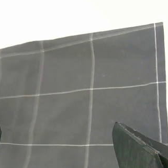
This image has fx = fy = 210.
* **lateral correction for the placemat at (62, 119) (cm; positive means right):** 1.1
* **TCP to the placemat at (62, 119) along tool axis (cm):** 11.0
